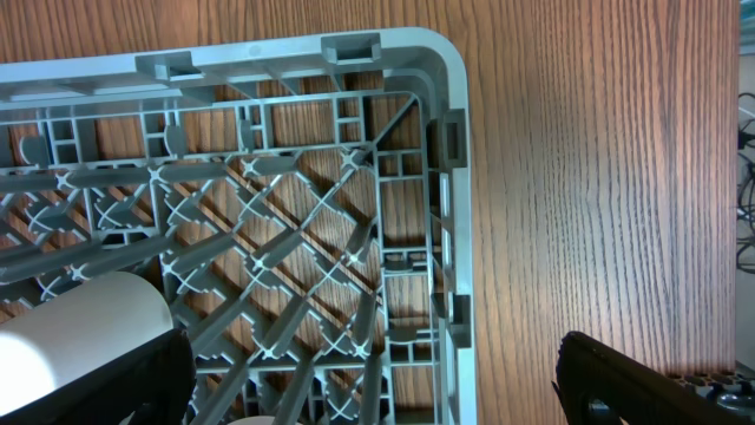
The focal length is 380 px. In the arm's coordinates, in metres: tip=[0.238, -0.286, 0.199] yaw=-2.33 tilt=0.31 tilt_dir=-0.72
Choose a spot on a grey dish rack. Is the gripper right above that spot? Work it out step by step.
Grey dish rack: pixel (156, 86)
Where the gripper would land: (378, 225)
Error right in the picture ≈ -0.134 m
Error up in the picture ≈ 0.092 m
Picture right, in the arm's axes = (cos(yaw), sin(yaw)) = (cos(-2.33), sin(-2.33)) = (-0.688, -0.725)
Picture up, in the arm's axes = (-sin(yaw), cos(yaw)) = (0.725, -0.688)
Move = error right × picture right + error up × picture up = -0.134 × (-0.688, -0.725) + 0.092 × (0.725, -0.688) = (0.159, 0.034) m
New position = tip + move = (0.238, -0.286) + (0.159, 0.034) = (0.397, -0.252) m
Length of the move = √(0.159² + 0.034²) = 0.163 m
Lined up (within 0.02 m)? 0.163 ≥ 0.02, so no
